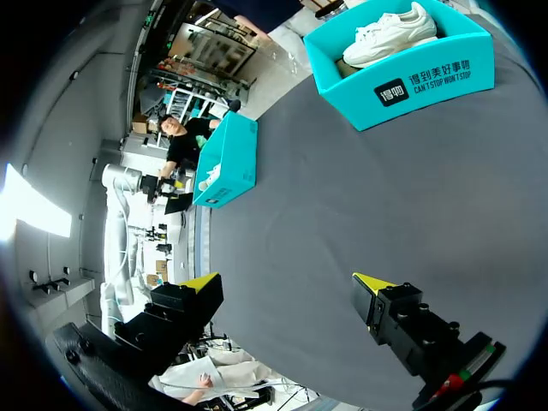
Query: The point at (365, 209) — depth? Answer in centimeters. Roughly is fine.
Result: 32cm
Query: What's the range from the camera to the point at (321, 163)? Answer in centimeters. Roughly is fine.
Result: 41cm
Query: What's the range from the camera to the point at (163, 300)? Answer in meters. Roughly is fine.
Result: 0.06m
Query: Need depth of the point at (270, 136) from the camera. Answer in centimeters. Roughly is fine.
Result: 61cm
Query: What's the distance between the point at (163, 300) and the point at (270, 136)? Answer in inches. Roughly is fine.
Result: 25in
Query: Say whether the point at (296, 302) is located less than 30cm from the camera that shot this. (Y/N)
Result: N
